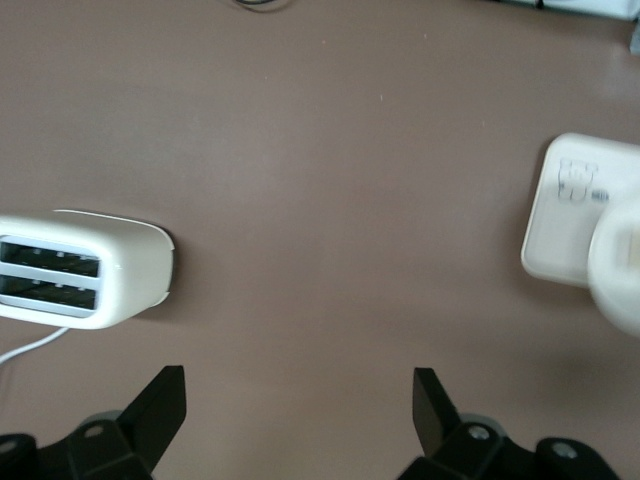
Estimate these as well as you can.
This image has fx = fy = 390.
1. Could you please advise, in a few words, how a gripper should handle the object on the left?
Grip its sides gently, minding the cord
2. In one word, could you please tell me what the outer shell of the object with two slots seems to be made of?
Plastic
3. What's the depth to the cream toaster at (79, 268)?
20.1 inches
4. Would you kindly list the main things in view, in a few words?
Toaster, white object with bear-like drawing, cords, black gripper fingers
